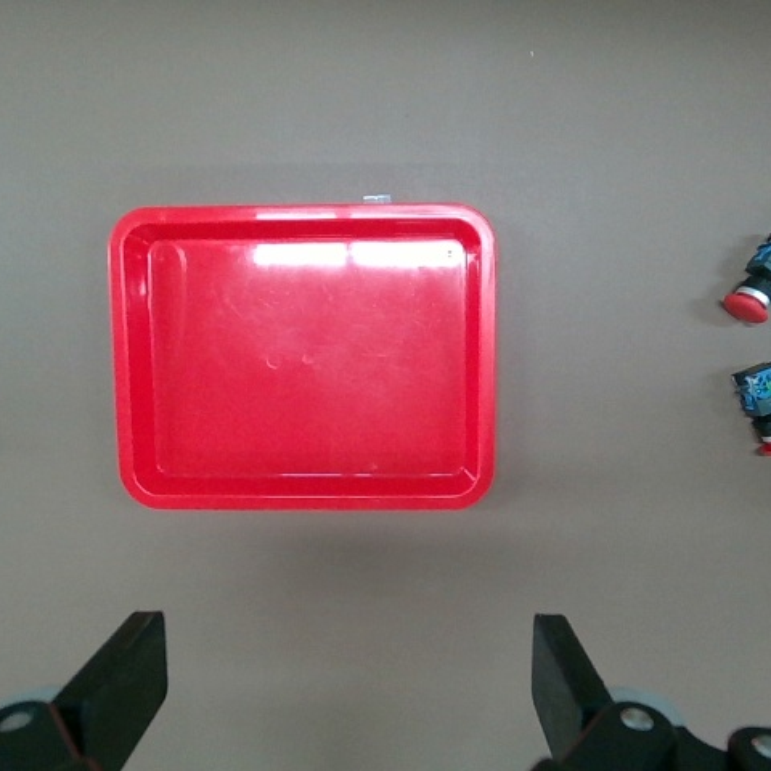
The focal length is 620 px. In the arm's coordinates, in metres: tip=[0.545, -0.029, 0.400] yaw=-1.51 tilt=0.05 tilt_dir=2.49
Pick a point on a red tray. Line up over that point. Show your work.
Red tray: pixel (305, 349)
Spot straight below the gripper: (394, 404)
Offset right in the image: about -0.079 m
Offset up in the image: about 0.052 m
Image right, in the arm's axes = (cos(yaw), sin(yaw)) = (cos(-1.51), sin(-1.51)) = (0.061, -0.998)
Image up, in the arm's axes = (-sin(yaw), cos(yaw)) = (0.998, 0.061)
Move = offset right * image right + offset up * image up = -0.079 * (0.061, -0.998) + 0.052 * (0.998, 0.061) = (0.047, 0.082) m
Target = tip + move = (0.545, -0.029) + (0.047, 0.082) = (0.592, 0.053) m
Length of the move = sqrt(0.047^2 + 0.082^2) = 0.095 m
Lined up before moving (within 0.02 m)? 0.095 >= 0.02, so no
